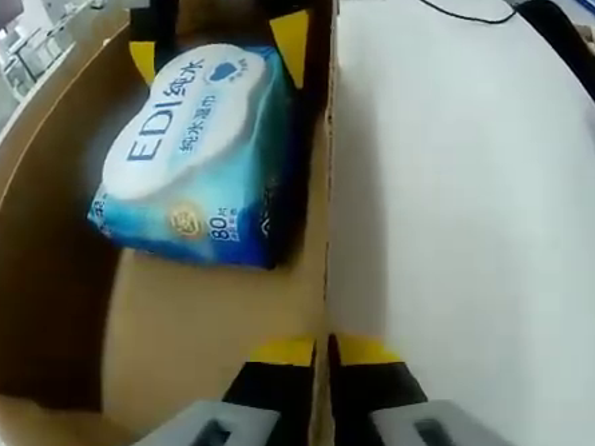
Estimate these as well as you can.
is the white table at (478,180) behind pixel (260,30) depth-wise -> no
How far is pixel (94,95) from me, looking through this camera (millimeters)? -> 130 millimeters
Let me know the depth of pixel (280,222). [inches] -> 5.2 inches
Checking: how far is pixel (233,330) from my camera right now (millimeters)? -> 129 millimeters
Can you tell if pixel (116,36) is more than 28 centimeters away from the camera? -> no
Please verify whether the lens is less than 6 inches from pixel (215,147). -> yes
